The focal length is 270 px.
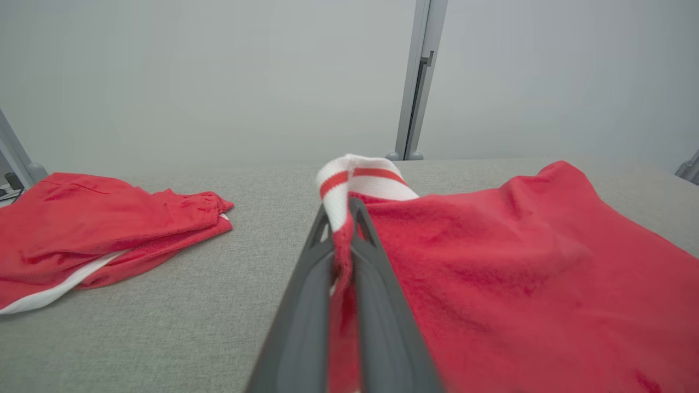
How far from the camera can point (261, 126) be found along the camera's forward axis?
66.2cm

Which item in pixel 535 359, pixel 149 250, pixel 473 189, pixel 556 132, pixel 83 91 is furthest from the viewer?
pixel 556 132

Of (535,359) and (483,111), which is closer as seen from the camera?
(535,359)

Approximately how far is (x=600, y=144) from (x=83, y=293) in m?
1.183

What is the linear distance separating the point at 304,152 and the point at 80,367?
59.0cm

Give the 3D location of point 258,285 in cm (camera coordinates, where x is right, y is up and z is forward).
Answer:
(-7.9, -8.3, 23.1)

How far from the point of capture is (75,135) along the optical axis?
24.37 inches

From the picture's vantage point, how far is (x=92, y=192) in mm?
294

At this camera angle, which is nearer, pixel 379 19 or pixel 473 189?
pixel 473 189

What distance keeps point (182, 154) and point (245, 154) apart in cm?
15.8

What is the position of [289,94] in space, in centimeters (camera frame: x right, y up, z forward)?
(-14.2, 22.5, 62.8)

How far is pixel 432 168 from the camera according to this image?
1.404 ft

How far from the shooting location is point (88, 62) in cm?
53.9

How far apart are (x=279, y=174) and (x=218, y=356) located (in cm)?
26.3

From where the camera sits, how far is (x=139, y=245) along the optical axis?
24.3 centimetres

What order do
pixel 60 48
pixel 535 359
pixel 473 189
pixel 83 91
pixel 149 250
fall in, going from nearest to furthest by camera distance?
pixel 535 359
pixel 149 250
pixel 473 189
pixel 60 48
pixel 83 91

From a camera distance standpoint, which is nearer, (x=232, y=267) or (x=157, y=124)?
(x=232, y=267)

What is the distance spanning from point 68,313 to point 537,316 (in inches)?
14.49

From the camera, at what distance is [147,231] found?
0.797 ft

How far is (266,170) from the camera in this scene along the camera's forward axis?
0.422 metres

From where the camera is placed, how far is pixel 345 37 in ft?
1.888

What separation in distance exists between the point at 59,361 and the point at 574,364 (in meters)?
0.359

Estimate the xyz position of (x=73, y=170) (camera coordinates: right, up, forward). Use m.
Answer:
(-0.722, 0.053, 0.666)
